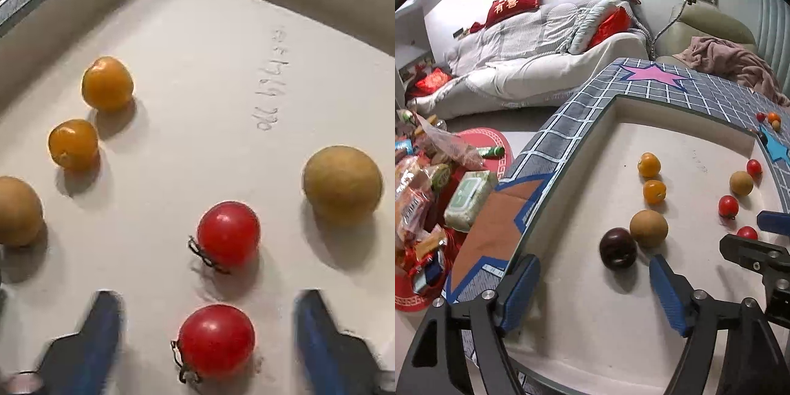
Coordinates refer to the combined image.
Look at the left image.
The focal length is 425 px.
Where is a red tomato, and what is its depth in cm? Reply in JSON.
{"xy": [217, 340], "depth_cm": 11.5}
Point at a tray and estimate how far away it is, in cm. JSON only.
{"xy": [388, 21], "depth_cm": 17.1}
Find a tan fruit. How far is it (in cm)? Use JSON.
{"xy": [343, 175], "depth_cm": 12.9}
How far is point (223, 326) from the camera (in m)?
0.116
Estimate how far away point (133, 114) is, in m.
0.178
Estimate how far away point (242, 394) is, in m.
0.125
